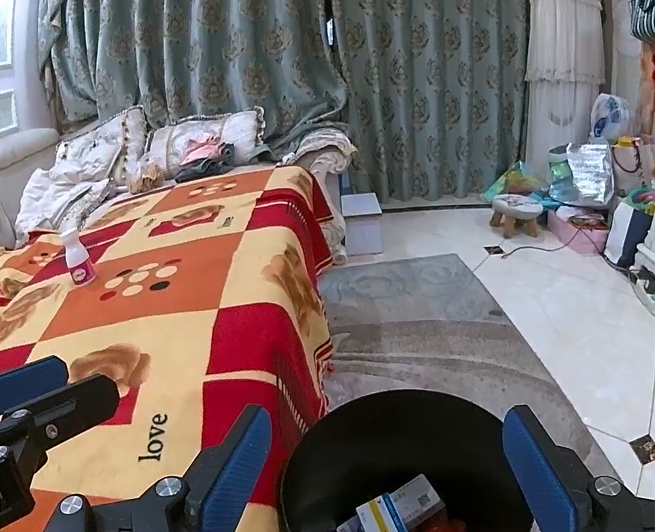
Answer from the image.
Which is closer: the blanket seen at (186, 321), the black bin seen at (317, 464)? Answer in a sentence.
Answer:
Of the blanket seen at (186, 321) and the black bin seen at (317, 464), the lower depth value goes to the black bin.
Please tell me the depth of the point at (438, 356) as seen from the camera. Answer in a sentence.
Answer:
The range from the camera to the point at (438, 356) is 100.5 cm.
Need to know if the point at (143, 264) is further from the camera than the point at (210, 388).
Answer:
Yep
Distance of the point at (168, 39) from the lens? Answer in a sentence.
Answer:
The point at (168, 39) lies at roughly 165.1 cm from the camera.
